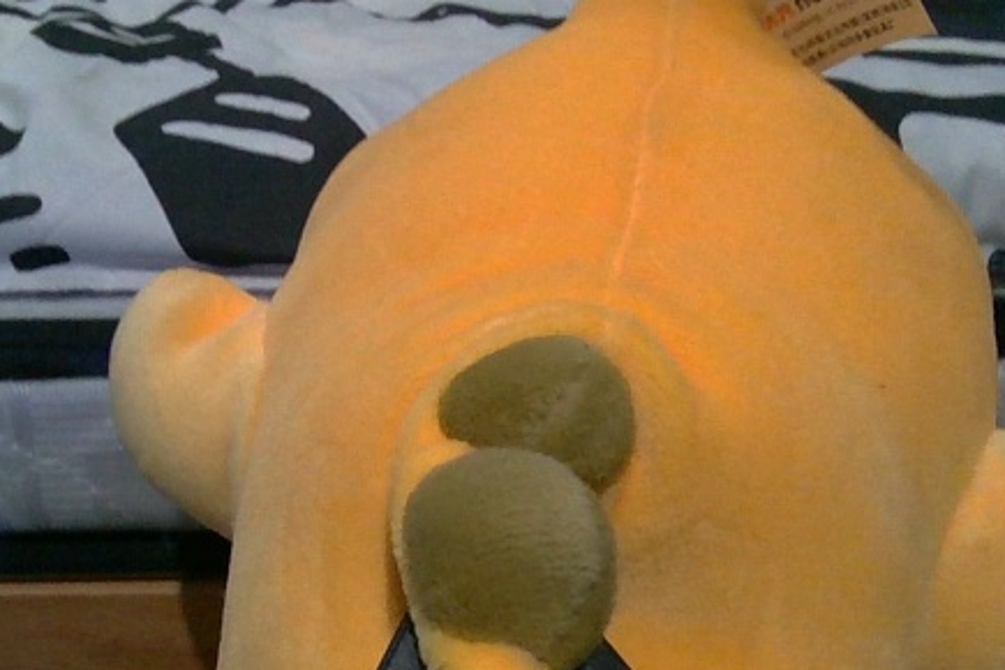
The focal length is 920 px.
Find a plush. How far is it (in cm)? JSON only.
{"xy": [654, 271], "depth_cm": 12.3}
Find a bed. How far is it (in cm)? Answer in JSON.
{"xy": [12, 112], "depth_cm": 28.2}
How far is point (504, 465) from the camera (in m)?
0.08
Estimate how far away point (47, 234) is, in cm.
24.9
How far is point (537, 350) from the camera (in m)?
0.09
